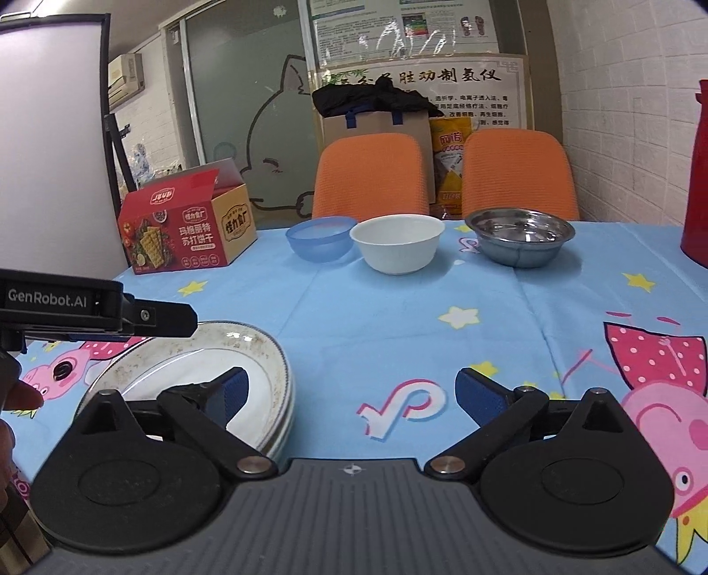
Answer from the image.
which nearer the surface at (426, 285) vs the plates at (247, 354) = plates at (247, 354)
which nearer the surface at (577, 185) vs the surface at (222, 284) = surface at (222, 284)
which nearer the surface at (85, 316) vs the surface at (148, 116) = surface at (85, 316)
